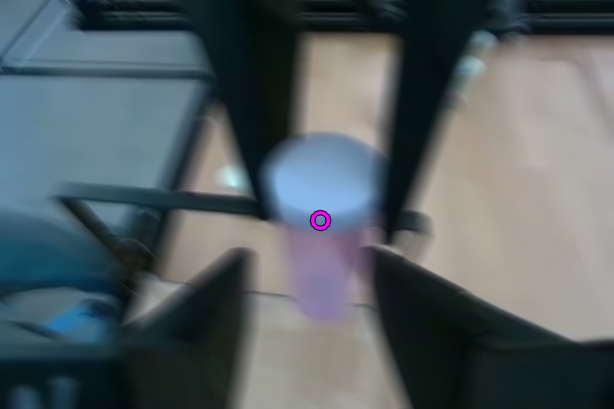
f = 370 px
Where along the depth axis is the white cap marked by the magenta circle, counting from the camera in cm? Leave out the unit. 8
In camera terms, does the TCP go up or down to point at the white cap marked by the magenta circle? up
